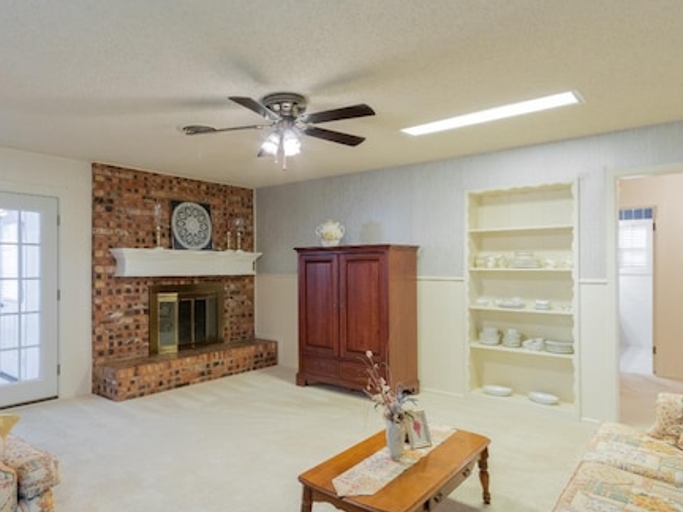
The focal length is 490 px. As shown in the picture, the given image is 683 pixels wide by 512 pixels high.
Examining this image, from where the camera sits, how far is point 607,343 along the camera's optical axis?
4.40 meters

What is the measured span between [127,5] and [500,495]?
3224mm

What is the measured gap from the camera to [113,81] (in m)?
2.76

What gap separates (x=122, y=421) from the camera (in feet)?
13.2

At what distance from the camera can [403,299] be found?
5.18 m

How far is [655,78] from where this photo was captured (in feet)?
10.2

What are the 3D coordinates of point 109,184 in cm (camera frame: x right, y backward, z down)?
(-255, -506, -79)

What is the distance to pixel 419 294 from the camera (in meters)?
5.44

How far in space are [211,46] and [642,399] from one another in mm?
5159

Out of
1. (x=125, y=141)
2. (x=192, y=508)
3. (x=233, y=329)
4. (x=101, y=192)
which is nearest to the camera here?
(x=192, y=508)

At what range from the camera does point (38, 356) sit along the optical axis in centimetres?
454

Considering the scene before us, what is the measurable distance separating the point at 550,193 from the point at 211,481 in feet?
12.9

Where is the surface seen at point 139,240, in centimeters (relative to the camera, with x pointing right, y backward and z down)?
(-235, -539, -17)

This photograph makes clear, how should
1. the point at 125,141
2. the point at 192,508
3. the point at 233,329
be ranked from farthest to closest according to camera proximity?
1. the point at 233,329
2. the point at 125,141
3. the point at 192,508

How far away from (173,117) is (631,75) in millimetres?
2949

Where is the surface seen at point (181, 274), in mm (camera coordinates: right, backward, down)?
(-1940, -5646, 220)

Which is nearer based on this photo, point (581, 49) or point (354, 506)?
point (354, 506)

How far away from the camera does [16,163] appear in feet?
14.2

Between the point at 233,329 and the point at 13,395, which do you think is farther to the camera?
the point at 233,329

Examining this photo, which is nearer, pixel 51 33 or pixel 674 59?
pixel 51 33

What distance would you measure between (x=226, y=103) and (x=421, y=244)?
9.43ft

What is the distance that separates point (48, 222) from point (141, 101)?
2291mm

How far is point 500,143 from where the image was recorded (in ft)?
15.2
